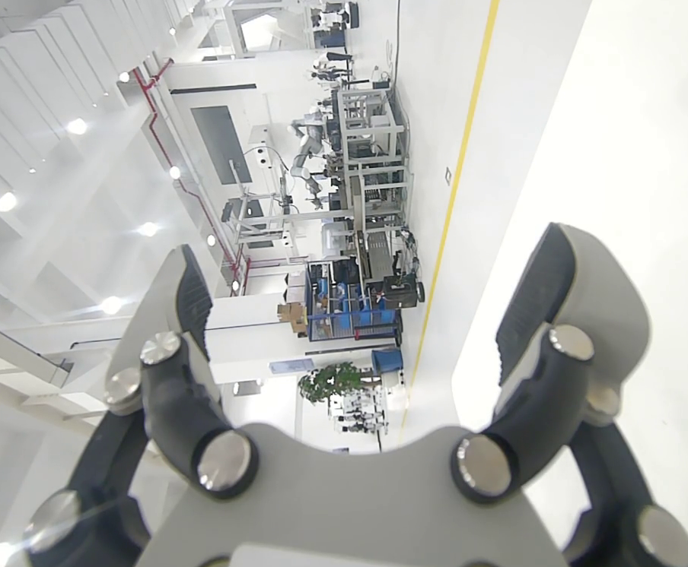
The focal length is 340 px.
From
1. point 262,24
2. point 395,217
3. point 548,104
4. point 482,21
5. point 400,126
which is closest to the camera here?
point 548,104

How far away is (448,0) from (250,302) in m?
5.406

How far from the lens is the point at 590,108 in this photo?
261mm

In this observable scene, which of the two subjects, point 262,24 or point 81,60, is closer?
point 81,60

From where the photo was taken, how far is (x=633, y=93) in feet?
0.718

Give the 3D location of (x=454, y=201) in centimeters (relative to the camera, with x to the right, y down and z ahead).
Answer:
(91.1, -68.4, 265.6)

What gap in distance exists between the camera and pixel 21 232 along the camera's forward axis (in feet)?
12.239

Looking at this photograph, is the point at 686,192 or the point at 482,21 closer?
the point at 686,192

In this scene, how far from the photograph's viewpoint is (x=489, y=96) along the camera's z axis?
5.823ft

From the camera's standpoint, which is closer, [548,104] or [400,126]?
[548,104]

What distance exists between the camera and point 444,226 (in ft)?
9.924

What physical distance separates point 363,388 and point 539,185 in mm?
6301

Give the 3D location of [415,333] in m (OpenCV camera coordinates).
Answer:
(0.994, 0.625, 4.811)

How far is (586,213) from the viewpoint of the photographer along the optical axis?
0.965ft

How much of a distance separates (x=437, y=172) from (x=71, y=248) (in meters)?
4.600

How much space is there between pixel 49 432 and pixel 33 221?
2.917m

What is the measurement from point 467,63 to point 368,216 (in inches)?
112.67

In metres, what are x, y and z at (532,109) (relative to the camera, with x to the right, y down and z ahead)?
(0.880, -0.813, 1.410)

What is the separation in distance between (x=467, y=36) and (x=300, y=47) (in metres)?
4.694

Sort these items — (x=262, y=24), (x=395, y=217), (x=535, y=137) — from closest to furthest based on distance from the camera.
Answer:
(x=535, y=137), (x=395, y=217), (x=262, y=24)

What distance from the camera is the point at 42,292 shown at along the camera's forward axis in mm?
4358

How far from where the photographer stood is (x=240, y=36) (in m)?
5.261

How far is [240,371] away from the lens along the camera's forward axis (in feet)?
20.323
